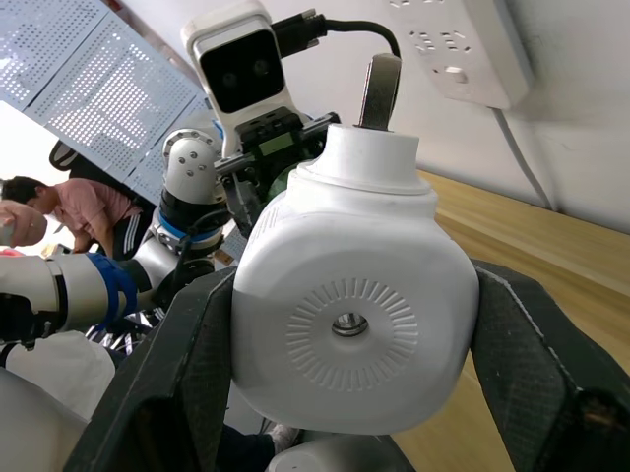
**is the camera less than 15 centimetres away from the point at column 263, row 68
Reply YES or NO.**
NO

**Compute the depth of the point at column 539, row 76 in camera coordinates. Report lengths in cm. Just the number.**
27.0

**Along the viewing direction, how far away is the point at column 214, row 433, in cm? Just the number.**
7.3

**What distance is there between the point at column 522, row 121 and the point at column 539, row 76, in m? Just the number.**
0.059

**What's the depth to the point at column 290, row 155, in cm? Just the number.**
21.8

